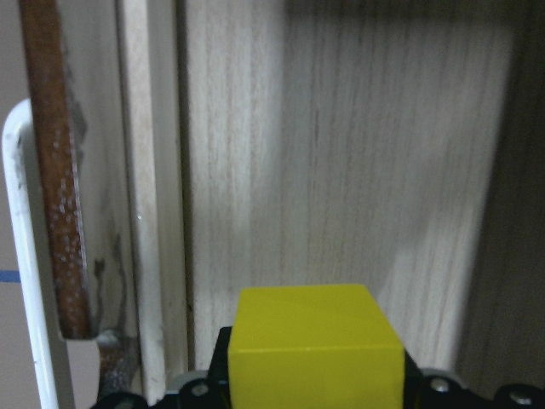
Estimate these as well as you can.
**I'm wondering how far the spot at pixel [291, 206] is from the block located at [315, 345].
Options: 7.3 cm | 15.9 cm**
7.3 cm

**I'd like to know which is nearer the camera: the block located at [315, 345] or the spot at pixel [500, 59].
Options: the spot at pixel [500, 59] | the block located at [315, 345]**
the block located at [315, 345]

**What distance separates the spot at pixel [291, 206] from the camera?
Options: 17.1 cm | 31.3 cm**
17.1 cm

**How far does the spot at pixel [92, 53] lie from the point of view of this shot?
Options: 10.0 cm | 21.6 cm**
10.0 cm

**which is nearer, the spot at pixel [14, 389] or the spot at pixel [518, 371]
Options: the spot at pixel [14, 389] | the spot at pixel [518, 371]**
the spot at pixel [518, 371]

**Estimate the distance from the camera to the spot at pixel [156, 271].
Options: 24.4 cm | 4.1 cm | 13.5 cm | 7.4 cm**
13.5 cm

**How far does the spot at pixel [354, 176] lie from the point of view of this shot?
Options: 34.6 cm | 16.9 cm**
16.9 cm

